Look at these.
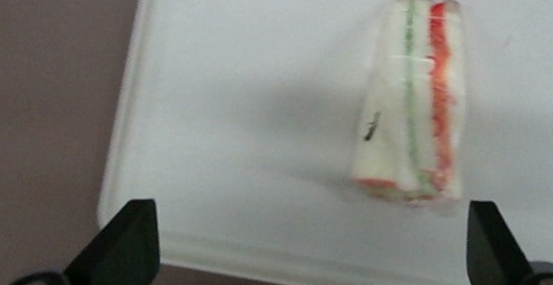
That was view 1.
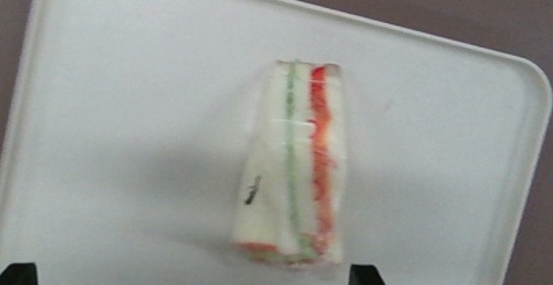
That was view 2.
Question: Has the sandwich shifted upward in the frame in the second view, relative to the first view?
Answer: no

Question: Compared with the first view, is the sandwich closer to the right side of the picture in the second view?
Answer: no

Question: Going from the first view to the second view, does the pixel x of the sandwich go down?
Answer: yes

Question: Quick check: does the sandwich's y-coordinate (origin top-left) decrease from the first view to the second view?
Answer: no

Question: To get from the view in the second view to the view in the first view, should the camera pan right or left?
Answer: left

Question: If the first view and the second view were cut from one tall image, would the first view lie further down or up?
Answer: down

